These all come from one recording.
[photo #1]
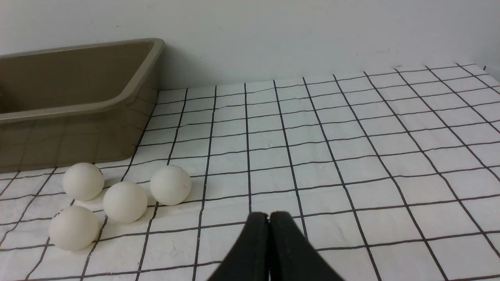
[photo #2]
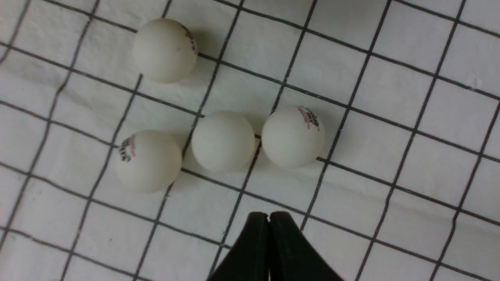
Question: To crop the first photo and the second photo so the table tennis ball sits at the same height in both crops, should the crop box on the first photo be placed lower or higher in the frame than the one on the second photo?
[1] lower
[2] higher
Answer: [1]

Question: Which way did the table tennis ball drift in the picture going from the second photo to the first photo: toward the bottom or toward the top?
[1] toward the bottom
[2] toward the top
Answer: [1]

